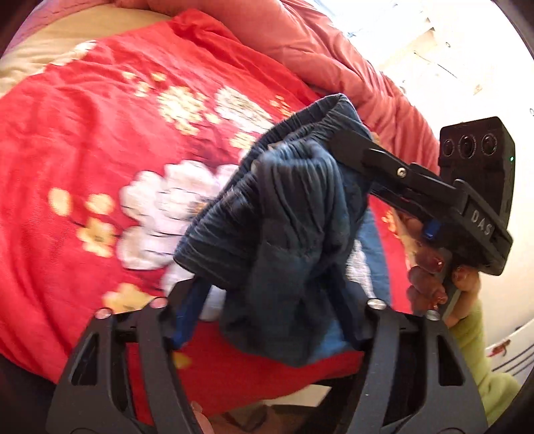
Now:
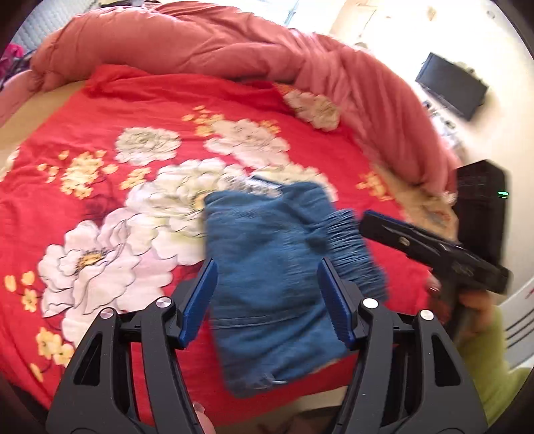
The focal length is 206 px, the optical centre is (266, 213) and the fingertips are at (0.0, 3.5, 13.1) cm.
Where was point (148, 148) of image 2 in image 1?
[247, 116]
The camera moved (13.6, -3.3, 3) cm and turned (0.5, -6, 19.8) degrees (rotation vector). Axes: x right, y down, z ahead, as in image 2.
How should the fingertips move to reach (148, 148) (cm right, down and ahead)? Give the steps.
Match in image 1: (247, 116)
Lens distortion: too large to triangulate
Estimated depth ≈ 27.0 cm
Right of the camera ≈ -18.2 cm
Down from the camera ≈ -10.1 cm
Offset = (right, down, depth) - fingertips = (-18.2, -10.1, 27.0) - (0.0, 3.5, 13.1) = (-18.2, -13.6, 13.9) cm
If I closed now, would that point be between the fingertips? no
